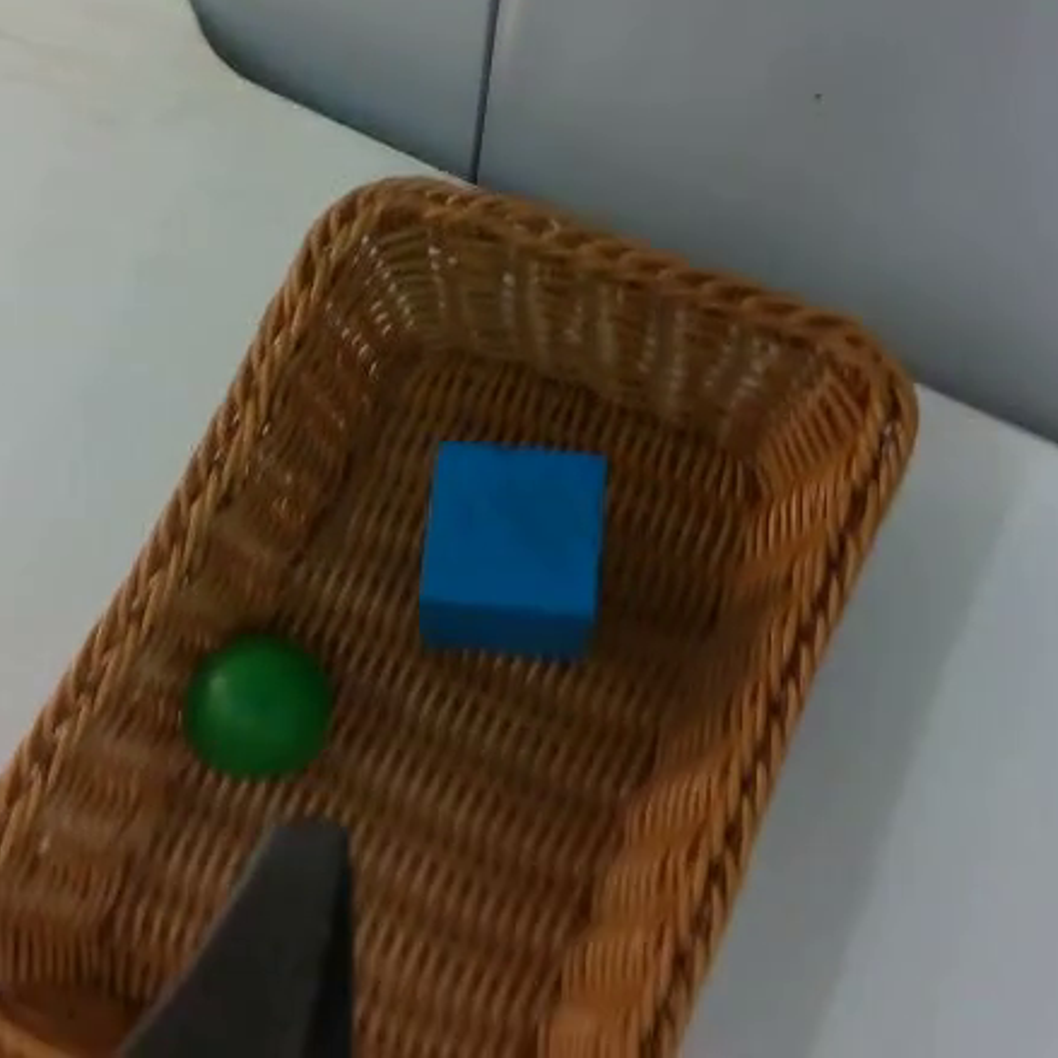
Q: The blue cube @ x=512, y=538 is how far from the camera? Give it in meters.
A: That's 0.41 m.
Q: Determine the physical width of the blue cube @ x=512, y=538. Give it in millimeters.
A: Around 49 mm across.
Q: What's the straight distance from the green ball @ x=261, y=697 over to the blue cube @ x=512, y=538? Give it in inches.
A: The distance is about 3 in.
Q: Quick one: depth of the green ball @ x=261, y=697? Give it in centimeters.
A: Depth: 42 cm.
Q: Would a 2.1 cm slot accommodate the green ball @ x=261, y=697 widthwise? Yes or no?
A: no
